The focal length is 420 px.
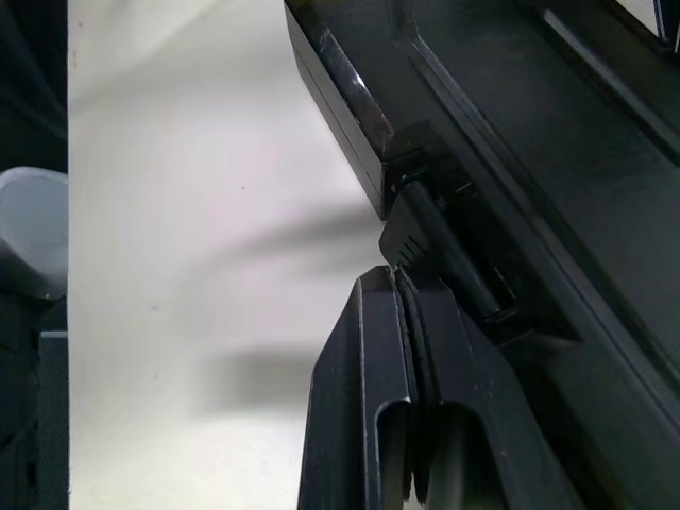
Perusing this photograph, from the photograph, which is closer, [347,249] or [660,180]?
[660,180]

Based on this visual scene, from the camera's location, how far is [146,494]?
0.099 metres

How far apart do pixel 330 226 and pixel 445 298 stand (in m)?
0.050

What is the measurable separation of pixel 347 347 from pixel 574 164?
6.2cm

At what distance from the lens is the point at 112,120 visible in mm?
146

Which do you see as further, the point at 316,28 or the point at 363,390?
the point at 316,28

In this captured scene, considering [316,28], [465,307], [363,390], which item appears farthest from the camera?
[316,28]

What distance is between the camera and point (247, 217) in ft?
0.407

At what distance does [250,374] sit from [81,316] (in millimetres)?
53

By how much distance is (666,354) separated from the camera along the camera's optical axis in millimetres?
70

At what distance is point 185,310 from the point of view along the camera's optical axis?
0.377 feet

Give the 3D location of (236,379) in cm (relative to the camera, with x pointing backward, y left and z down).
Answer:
(-10.7, 2.5, 3.2)

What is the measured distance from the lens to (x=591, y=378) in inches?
2.73

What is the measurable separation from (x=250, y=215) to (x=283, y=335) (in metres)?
0.038

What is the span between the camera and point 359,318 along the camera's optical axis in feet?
0.241

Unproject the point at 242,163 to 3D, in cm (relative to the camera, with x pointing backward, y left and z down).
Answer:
(-13.2, 2.9, -2.9)

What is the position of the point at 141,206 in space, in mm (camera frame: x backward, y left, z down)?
(-129, 60, -15)

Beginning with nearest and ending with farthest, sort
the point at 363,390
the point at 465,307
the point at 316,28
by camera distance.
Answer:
the point at 363,390 → the point at 465,307 → the point at 316,28

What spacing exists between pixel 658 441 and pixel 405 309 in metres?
0.044

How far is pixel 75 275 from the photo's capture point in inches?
4.82

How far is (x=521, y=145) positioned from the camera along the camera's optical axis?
0.296ft

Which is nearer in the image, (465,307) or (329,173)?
(465,307)
